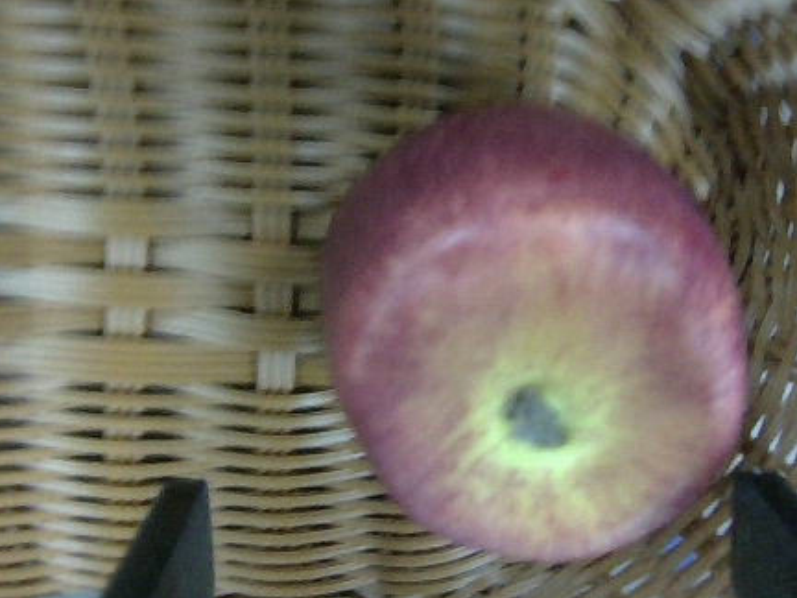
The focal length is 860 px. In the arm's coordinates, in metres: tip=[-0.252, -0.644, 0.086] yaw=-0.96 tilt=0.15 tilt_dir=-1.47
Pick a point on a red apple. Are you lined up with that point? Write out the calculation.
Red apple: pixel (535, 309)
Going straight down, the gripper lands at: (463, 493)
Error right in the image ≈ 0.014 m
Error up in the image ≈ 0.037 m
Image right, in the arm's axes = (cos(yaw), sin(yaw)) = (cos(-0.96), sin(-0.96)) = (0.574, -0.819)
Image up, in the arm's axes = (-sin(yaw), cos(yaw)) = (0.819, 0.574)
Move = error right * image right + error up * image up = 0.014 * (0.574, -0.819) + 0.037 * (0.819, 0.574) = (0.038, 0.010) m
Target = tip + move = (-0.252, -0.644) + (0.038, 0.010) = (-0.214, -0.634) m
Length of the move = sqrt(0.038^2 + 0.010^2) = 0.039 m
Lined up (within 0.02 m)? 0.039 >= 0.02, so no
